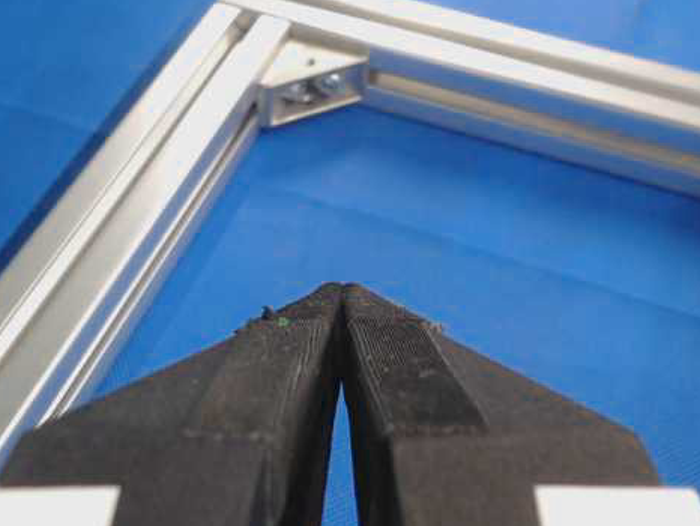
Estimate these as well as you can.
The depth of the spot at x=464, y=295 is twenty-nine centimetres.
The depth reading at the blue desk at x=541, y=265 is twenty-nine centimetres.
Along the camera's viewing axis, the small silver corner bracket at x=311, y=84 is thirty-two centimetres out.
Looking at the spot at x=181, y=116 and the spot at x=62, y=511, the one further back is the spot at x=181, y=116.
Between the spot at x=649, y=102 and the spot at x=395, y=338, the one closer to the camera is the spot at x=395, y=338.
